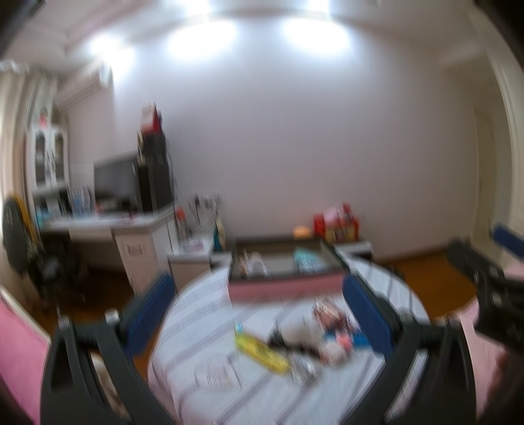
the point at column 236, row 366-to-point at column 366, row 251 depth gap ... 41 inches.
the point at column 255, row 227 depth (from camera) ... 64 inches.
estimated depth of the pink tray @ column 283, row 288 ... 17 inches.
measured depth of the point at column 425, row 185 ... 62 inches.
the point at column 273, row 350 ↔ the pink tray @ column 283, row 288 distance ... 6 inches.
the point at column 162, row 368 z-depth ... 9 inches.
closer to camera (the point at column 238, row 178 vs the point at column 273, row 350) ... The point at column 273, row 350.
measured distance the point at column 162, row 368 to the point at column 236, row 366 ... 5 inches.
